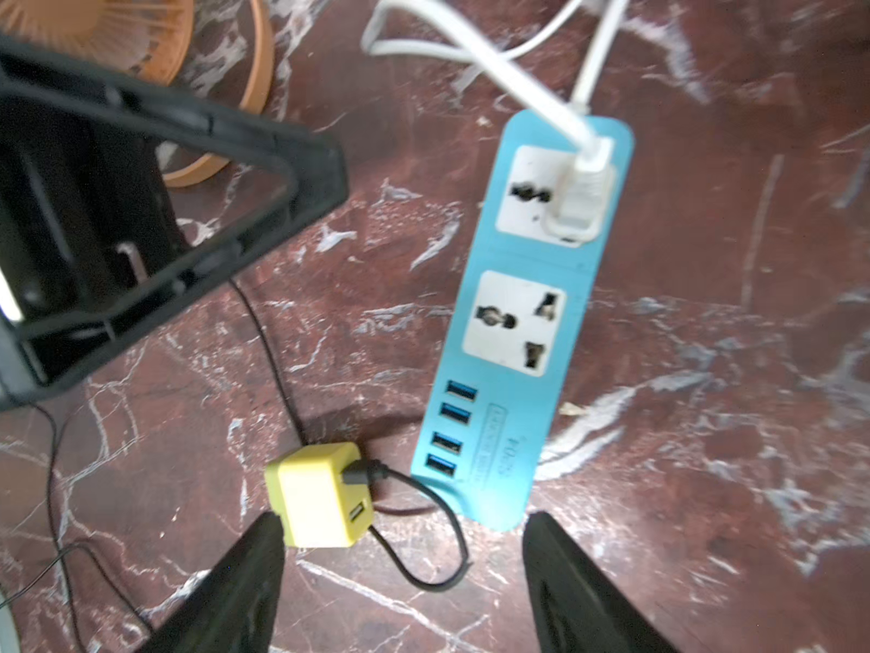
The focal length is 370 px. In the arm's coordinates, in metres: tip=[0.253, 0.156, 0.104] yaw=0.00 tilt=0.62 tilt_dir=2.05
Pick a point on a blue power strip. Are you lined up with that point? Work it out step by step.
Blue power strip: pixel (492, 404)
Spot straight below the gripper: (451, 462)
Offset right in the picture ~ 0.017 m
Offset up in the picture ~ 0.024 m
Picture right, in the arm's axes = (cos(yaw), sin(yaw)) = (cos(0.00), sin(0.00)) = (1.000, 0.000)
Picture up, in the arm's axes = (-sin(yaw), cos(yaw)) = (0.000, 1.000)
Move = offset right * picture right + offset up * picture up = 0.017 * (1.000, 0.000) + 0.024 * (0.000, 1.000) = (0.017, 0.024) m
New position = tip + move = (0.253, 0.156) + (0.017, 0.024) = (0.270, 0.180) m
Length of the move = sqrt(0.017**2 + 0.024**2) = 0.029 m
Lined up (within 0.02 m)? 0.029 >= 0.02, so no
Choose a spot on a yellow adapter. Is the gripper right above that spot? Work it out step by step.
Yellow adapter: pixel (325, 511)
Spot straight below the gripper: (451, 462)
Offset right in the picture ~ -0.060 m
Offset up in the picture ~ -0.026 m
Picture right, in the arm's axes = (cos(yaw), sin(yaw)) = (cos(0.00), sin(0.00)) = (1.000, 0.000)
Picture up, in the arm's axes = (-sin(yaw), cos(yaw)) = (0.000, 1.000)
Move = offset right * picture right + offset up * picture up = -0.060 * (1.000, 0.000) + (-0.026) * (0.000, 1.000) = (-0.060, -0.026) m
New position = tip + move = (0.253, 0.156) + (-0.060, -0.026) = (0.193, 0.130) m
Length of the move = sqrt((-0.060)**2 + (-0.026)**2) = 0.065 m
Lined up (within 0.02 m)? 0.065 >= 0.02, so no
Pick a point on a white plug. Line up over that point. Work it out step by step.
White plug: pixel (575, 216)
Spot straight below the gripper: (451, 462)
Offset right in the picture ~ 0.049 m
Offset up in the picture ~ 0.091 m
Picture right, in the arm's axes = (cos(yaw), sin(yaw)) = (cos(0.00), sin(0.00)) = (1.000, 0.000)
Picture up, in the arm's axes = (-sin(yaw), cos(yaw)) = (0.000, 1.000)
Move = offset right * picture right + offset up * picture up = 0.049 * (1.000, 0.000) + 0.091 * (0.000, 1.000) = (0.049, 0.091) m
New position = tip + move = (0.253, 0.156) + (0.049, 0.091) = (0.302, 0.247) m
Length of the move = sqrt(0.049**2 + 0.091**2) = 0.103 m
Lined up already (within 0.02 m)? 0.103 >= 0.02, so no
